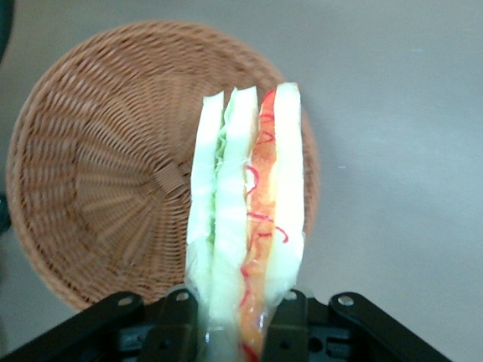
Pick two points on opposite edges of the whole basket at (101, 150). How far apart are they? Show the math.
Physical span ≈ 28.1 cm
Opposite edges: (53, 291), (188, 23)
Span in pixels = √((188 - 53)² + (291 - 23)²) = 300 px
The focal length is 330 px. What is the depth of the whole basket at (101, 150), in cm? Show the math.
Distance from the camera = focal length · physical span / span in pixels = 330 · 28.1 / 300 = 30.9 cm
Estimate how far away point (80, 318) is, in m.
0.102
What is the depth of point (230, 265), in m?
0.113
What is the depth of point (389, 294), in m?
0.343
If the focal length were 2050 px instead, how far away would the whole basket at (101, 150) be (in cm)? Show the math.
Distance from the camera = focal length · physical span / span in pixels = 2050 · 28.1 / 300 = 192.0 cm
